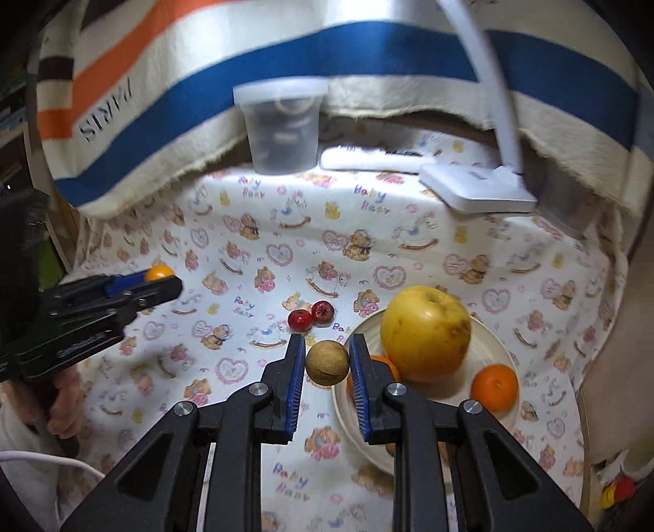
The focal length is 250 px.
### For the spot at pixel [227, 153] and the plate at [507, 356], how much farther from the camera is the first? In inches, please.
That's about 3.3 in.

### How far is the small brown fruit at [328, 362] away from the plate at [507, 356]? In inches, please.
Straight line: 8.8 in.

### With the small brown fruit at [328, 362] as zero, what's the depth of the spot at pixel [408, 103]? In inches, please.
It's 4.1 in farther away.

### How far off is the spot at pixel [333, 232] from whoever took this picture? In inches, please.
It's about 10.2 in away.

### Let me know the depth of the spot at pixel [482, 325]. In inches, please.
Depth: 9.6 in.

